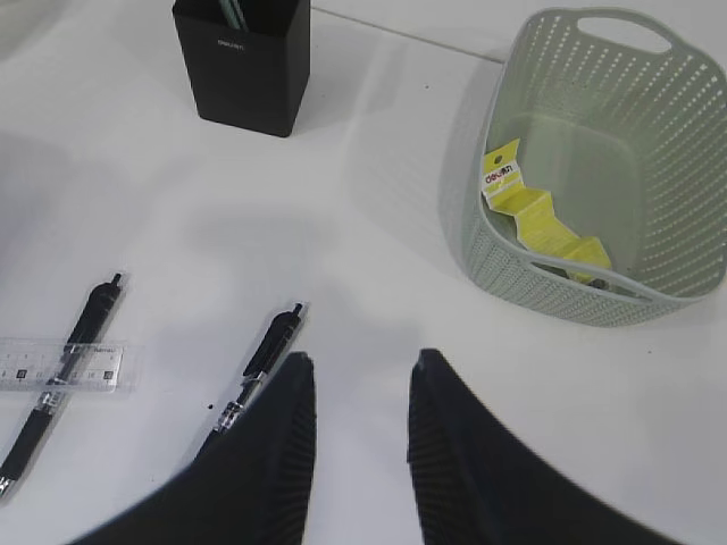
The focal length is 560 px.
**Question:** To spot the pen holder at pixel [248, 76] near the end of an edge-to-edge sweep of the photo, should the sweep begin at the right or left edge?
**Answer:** right

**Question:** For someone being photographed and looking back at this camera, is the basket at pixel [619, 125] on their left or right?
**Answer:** left

